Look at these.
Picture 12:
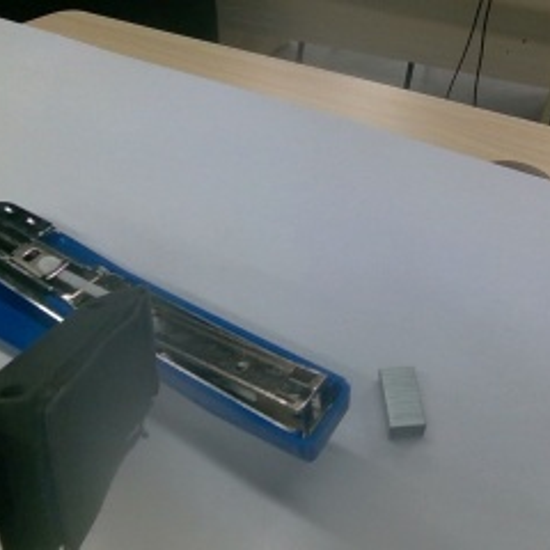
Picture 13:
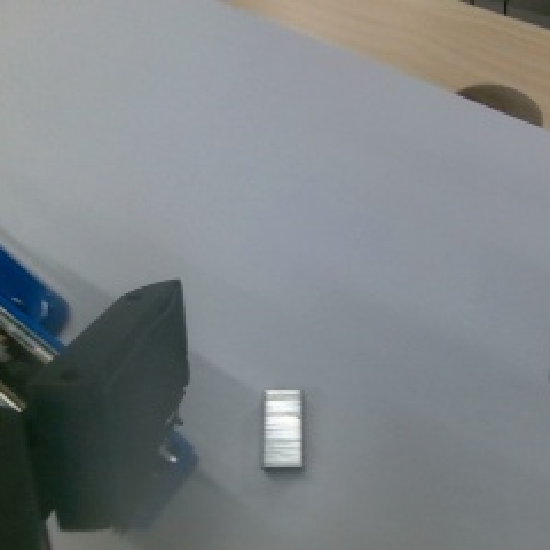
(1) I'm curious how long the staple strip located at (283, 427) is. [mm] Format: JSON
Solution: {"value_mm": 24}
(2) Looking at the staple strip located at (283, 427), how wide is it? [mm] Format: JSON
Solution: {"value_mm": 12}
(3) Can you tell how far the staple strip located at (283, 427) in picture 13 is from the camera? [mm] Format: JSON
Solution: {"value_mm": 158}
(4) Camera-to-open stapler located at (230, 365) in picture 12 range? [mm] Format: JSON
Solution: {"value_mm": 151}
